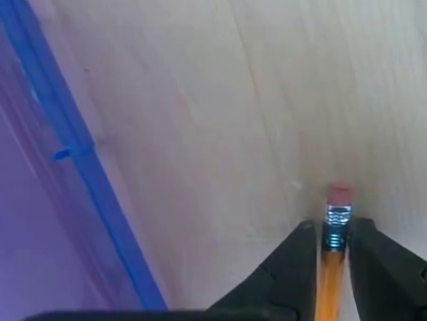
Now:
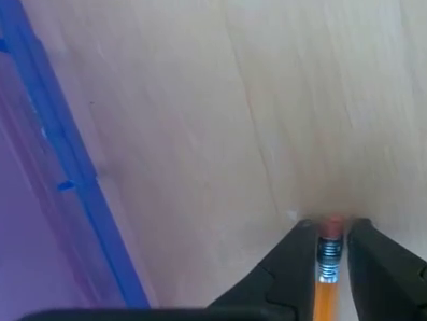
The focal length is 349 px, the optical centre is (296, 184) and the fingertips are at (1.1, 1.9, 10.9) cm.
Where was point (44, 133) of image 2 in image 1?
[36, 96]
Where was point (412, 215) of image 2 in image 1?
[421, 184]
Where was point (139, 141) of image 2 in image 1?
[136, 110]
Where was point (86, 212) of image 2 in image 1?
[85, 185]
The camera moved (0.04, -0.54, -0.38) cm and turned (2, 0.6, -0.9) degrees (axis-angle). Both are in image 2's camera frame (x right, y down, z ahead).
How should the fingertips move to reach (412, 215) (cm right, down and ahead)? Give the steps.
Match in image 1: (421, 184)
Lens distortion: small
Without the rotation = (421, 184) rotated by (-2, -0.6, 0.9) degrees = (417, 198)
Shift in y = 198 - 215 = -17 px
Pixels from centre = 198 - 184 = 14 px
Depth = (focal length * move down - pixels from centre * move ahead) / shift = (349 * (-0.54) - 14 * (-0.38)) / (-17) = (-188.46 - (-5.32)) / (-17) = -183.14 / (-17) = 10.8 cm
Right of the camera = (x - centre x) * depth / focal length = (412 - 296) * 10.8 / 349 = 3.6 cm
Down from the camera = (y - centre y) * depth / focal length = (215 - 184) * 10.8 / 349 = 1.0 cm
From the fingertips = (right, down, depth) - fingertips = (3.6, 1.0, 10.8) - (1.1, 1.9, 10.9) = (2.5, -0.9, -0.1) cm
Would the fingertips close on that exact spot? maybe
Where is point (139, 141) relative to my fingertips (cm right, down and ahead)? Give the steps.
Match in image 1: (136, 110)
Lens distortion: small
Without the rotation = (136, 110) rotated by (-2, -0.6, 0.9) degrees = (134, 120)
Shift in y = 120 - 141 = -21 px
Pixels from centre = 120 - 184 = -64 px
Depth = (focal length * move down - pixels from centre * move ahead) / shift = (349 * (-0.54) - (-64) * (-0.38)) / (-21) = (-188.46 - 24.32) / (-21) = -212.78 / (-21) = 10.1 cm
Right of the camera = (x - centre x) * depth / focal length = (139 - 296) * 10.1 / 349 = -4.5 cm
Down from the camera = (y - centre y) * depth / focal length = (141 - 184) * 10.1 / 349 = -1.2 cm
From the fingertips = (right, down, depth) - fingertips = (-4.5, -1.2, 10.1) - (1.1, 1.9, 10.9) = (-5.6, -3.1, -0.8) cm
Would the fingertips close on that exact spot? no
